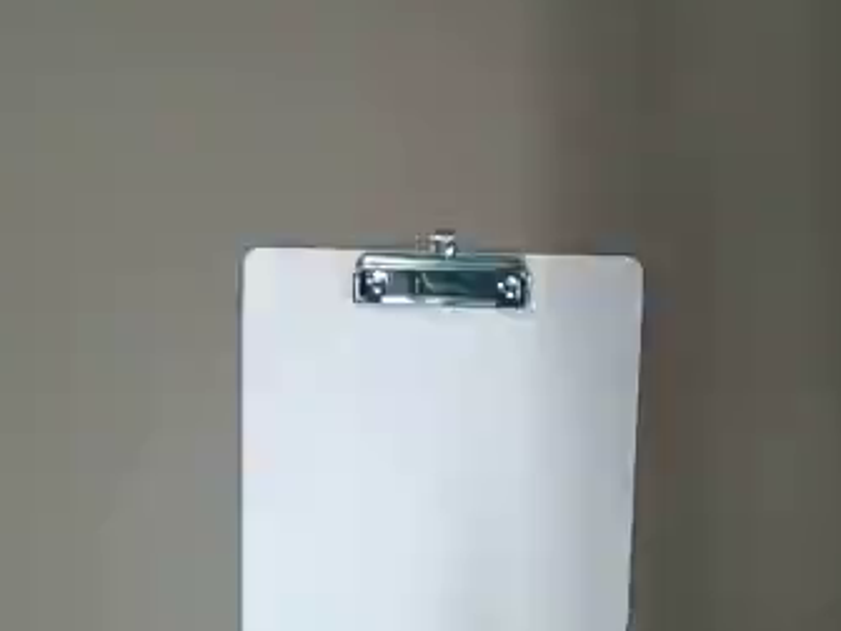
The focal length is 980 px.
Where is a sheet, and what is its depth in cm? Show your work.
Location: (444, 517)
Edges: (241, 511), (631, 523)
Span in the image = √((631 - 241)² + (523 - 511)²) = 390 px
True span ≈ 22.4 cm
Depth = focal length · true span / span in the image = 980 · 22.4 / 390 = 56.3 cm
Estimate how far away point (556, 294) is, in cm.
54.4
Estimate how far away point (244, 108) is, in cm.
54.3
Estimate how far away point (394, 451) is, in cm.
55.5
